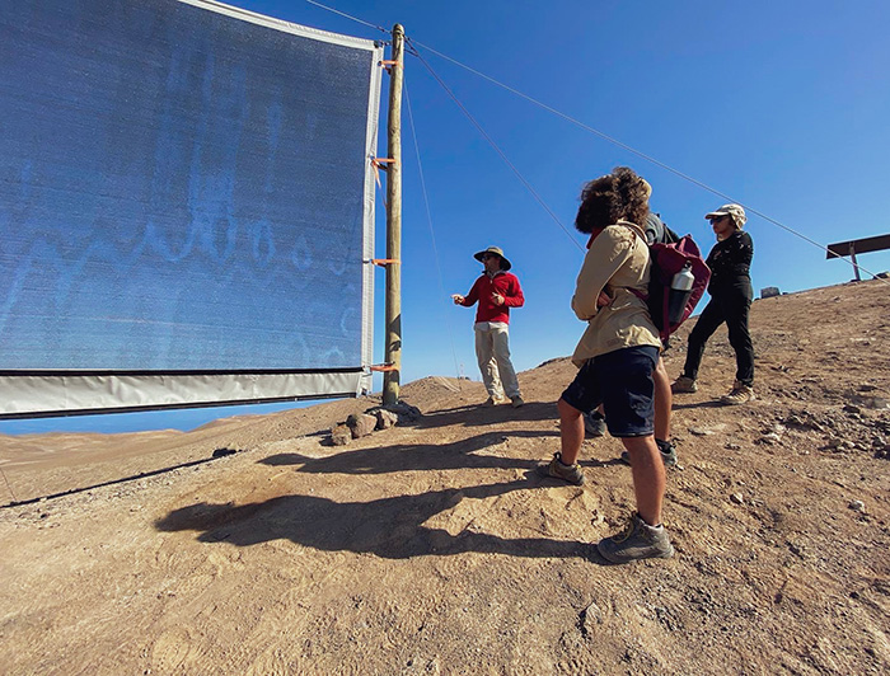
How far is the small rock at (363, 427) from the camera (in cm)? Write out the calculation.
Opposite edges: (345, 424), (377, 424)
Physical size: about 33.5 cm
Size in pixels = 377 - 345 = 32 px
Focal length: about 380 px
Distance from the camera = focal length * physical size / size in pixels = 380 * 33.5 / 32 = 397.8 cm
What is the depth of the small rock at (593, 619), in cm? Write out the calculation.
Opposite edges: (592, 602), (592, 635)
Physical size: about 12.2 cm
Size in pixels = 635 - 602 = 33 px
Distance from the camera = focal length * physical size / size in pixels = 380 * 12.2 / 33 = 140.5 cm
